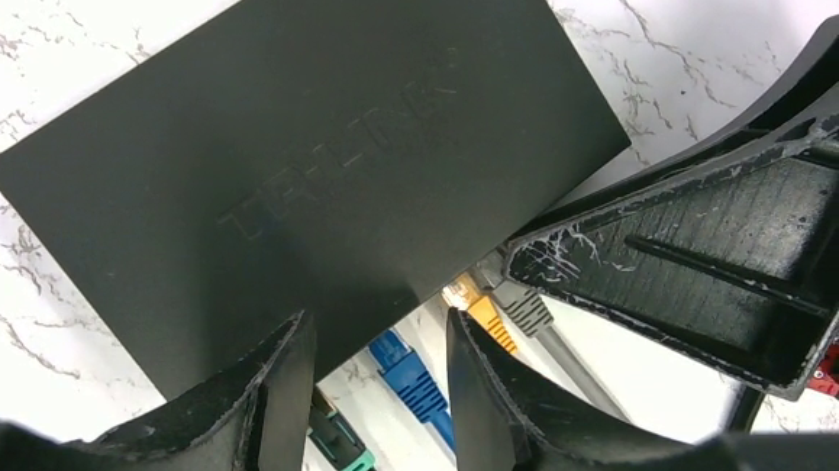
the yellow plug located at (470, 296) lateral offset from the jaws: right: 3.0 cm
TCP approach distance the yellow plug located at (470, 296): 2.8 cm
